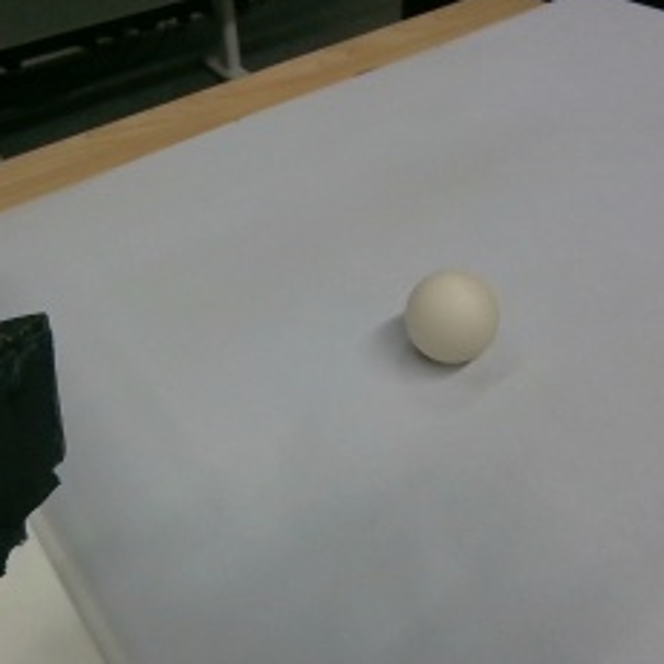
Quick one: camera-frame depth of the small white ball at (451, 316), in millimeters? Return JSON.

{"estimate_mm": 258}

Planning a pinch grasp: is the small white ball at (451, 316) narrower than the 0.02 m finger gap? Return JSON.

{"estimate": false}

